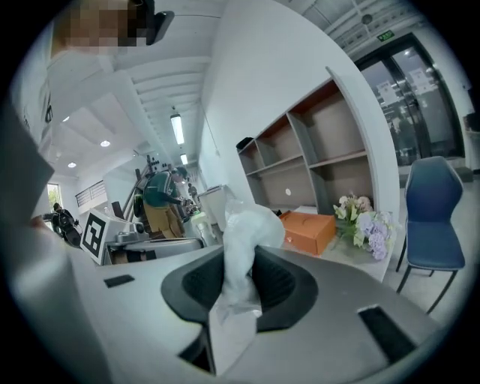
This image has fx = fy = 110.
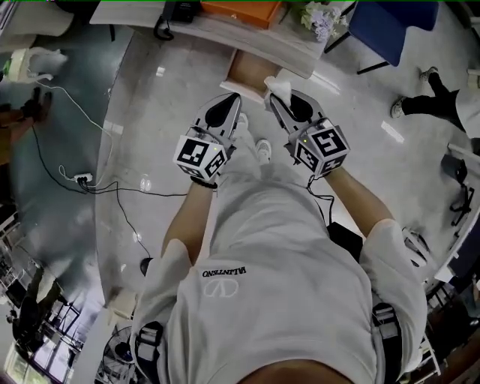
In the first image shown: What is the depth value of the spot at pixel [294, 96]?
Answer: Approximately 47.9 cm
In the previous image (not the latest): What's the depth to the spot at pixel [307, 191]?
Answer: Approximately 66.1 cm
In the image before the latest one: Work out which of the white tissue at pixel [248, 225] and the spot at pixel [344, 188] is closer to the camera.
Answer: The white tissue at pixel [248, 225]
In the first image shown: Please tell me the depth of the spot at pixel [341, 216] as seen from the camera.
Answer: Approximately 37.4 cm
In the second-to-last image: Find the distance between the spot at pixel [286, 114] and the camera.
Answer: Approximately 45.4 cm
